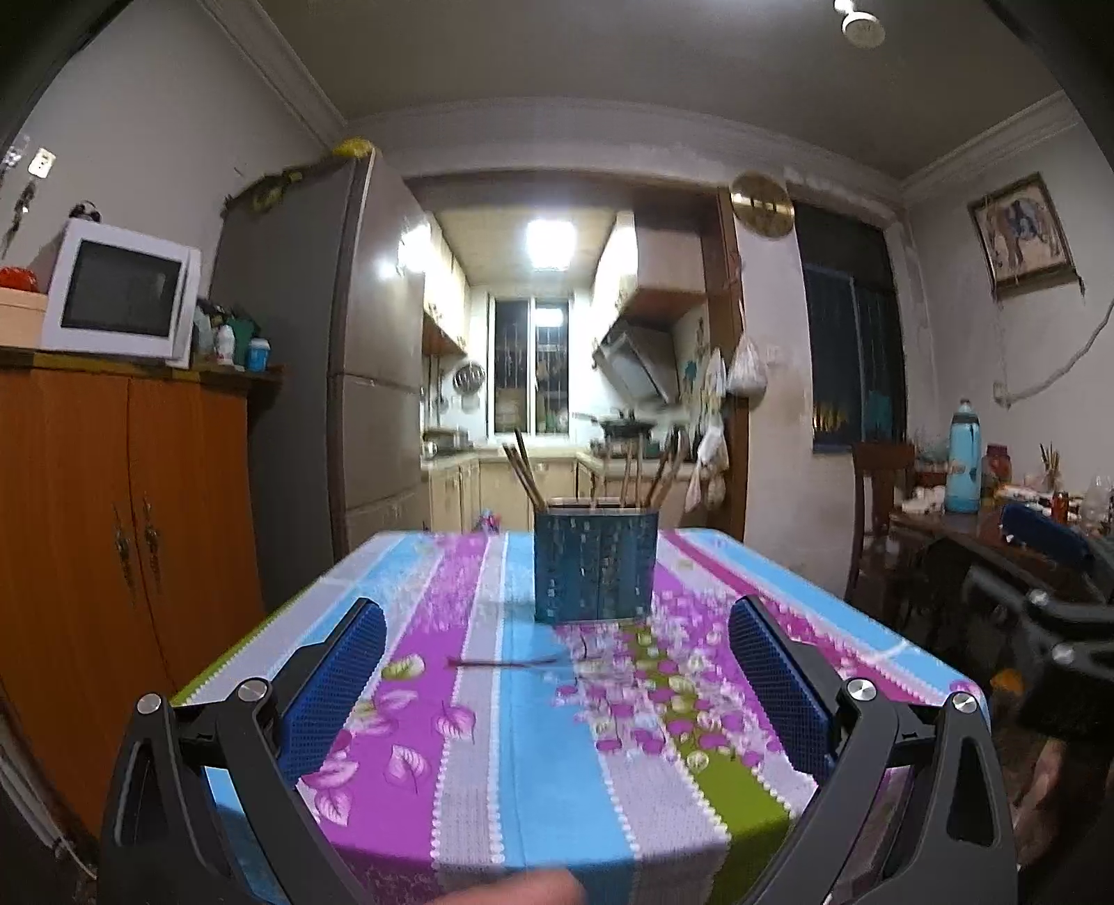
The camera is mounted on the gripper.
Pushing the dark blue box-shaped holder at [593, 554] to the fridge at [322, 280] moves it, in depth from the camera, farther
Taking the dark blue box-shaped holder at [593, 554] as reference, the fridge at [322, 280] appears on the left side in the photo.
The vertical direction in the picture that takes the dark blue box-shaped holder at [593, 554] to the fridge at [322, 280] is up.
